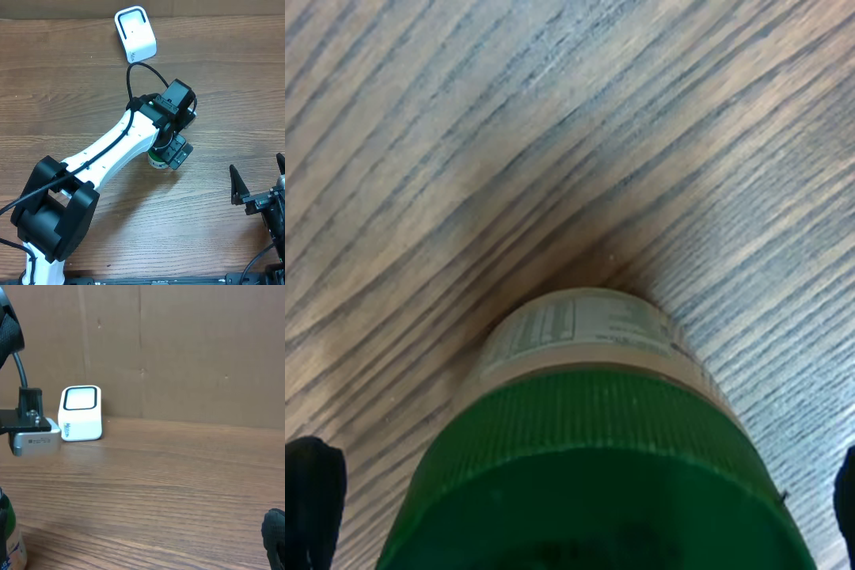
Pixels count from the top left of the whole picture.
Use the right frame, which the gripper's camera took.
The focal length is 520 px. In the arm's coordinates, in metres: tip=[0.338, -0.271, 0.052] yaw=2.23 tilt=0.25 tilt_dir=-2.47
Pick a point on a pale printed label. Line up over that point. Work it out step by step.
Pale printed label: pixel (580, 323)
Spot straight below the gripper: (581, 360)
Gap right in the image ≈ 0.000 m
Gap up in the image ≈ 0.021 m
Image right, in the arm's axes = (cos(yaw), sin(yaw)) = (cos(2.23), sin(2.23)) = (-0.612, 0.790)
Image up, in the arm's axes = (-sin(yaw), cos(yaw)) = (-0.790, -0.612)
Move = gap right × image right + gap up × image up = 0.000 × (-0.612, 0.790) + 0.021 × (-0.790, -0.612) = (-0.017, -0.013) m
New position = tip + move = (0.338, -0.271) + (-0.017, -0.013) = (0.321, -0.284) m
Length of the move = √((-0.017)² + (-0.013)²) = 0.021 m
Lined up before the move (within 0.02 m)? 0.021 ≥ 0.02, so no
